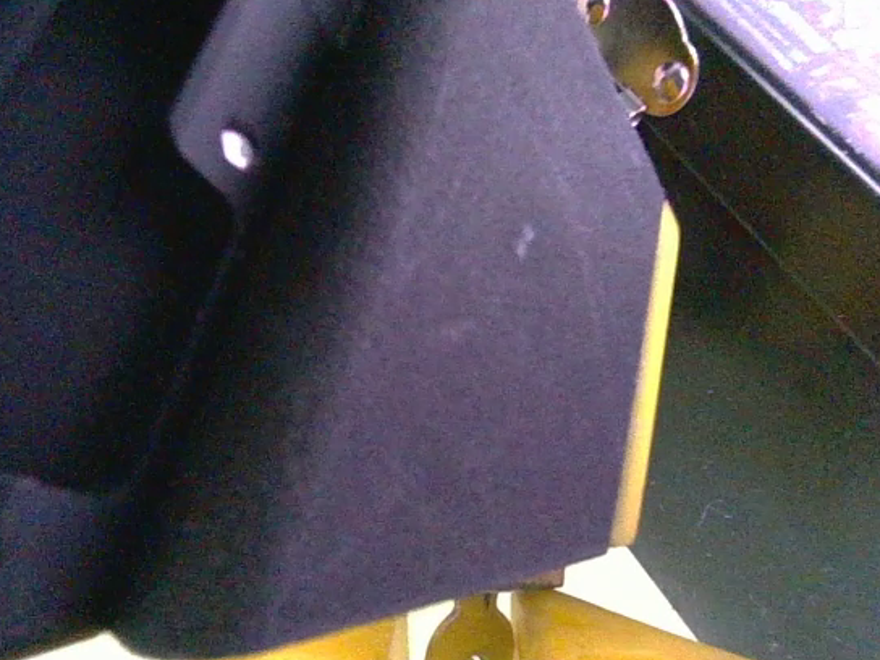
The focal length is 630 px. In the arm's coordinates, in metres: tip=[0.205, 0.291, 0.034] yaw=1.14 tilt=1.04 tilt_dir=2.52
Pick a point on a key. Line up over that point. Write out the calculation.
Key: pixel (468, 651)
Going straight down, the gripper lands at: (458, 614)
Error right in the image ~ -0.001 m
Error up in the image ~ -0.006 m
Image right, in the arm's axes = (cos(yaw), sin(yaw)) = (cos(1.14), sin(1.14)) = (0.418, 0.909)
Image up, in the arm's axes = (-sin(yaw), cos(yaw)) = (-0.909, 0.418)
Move = error right * image right + error up * image up = -0.001 * (0.418, 0.909) + (-0.006) * (-0.909, 0.418) = (0.005, -0.003) m
Target = tip + move = (0.205, 0.291) + (0.005, -0.003) = (0.210, 0.288) m
Length of the move = sqrt(0.005**2 + (-0.003)**2) = 0.006 m
Lined up before moving (within 0.02 m)? 0.006 < 0.02, so yes
